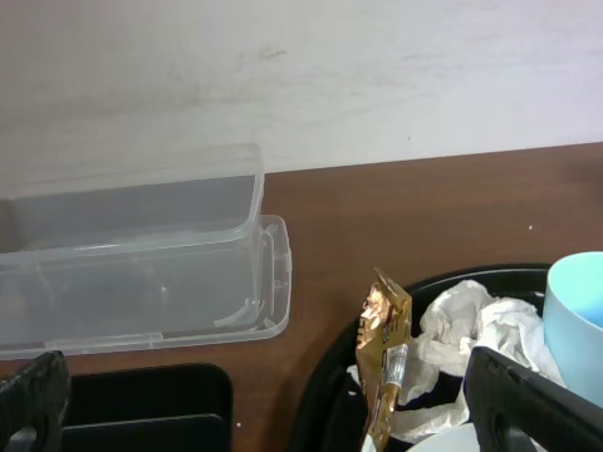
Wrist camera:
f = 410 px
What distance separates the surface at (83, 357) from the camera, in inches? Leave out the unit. 12.9
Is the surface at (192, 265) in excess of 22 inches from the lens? No.
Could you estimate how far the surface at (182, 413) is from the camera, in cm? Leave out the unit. 27.3
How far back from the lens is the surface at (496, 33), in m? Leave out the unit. 0.541
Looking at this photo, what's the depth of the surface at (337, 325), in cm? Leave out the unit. 34.2
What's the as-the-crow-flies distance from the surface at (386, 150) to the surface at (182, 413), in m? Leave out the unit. 0.466
